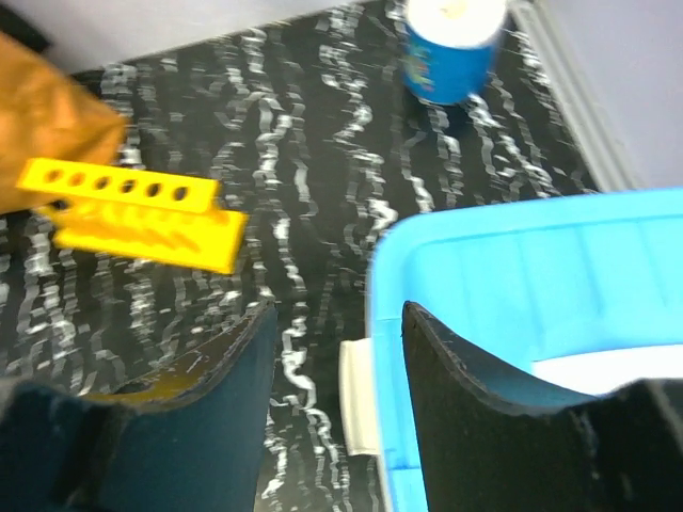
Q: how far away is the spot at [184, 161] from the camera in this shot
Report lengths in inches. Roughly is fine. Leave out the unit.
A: 22
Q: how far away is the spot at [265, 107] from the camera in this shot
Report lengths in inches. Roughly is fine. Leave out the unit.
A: 23
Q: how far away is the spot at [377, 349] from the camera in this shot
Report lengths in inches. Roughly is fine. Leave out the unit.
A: 11
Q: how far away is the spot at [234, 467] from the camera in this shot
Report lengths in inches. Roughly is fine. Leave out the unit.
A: 3
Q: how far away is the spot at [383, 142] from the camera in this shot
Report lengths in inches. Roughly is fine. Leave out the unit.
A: 21
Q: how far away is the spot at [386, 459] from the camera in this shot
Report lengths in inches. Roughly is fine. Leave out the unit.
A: 10
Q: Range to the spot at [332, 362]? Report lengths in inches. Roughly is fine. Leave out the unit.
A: 18
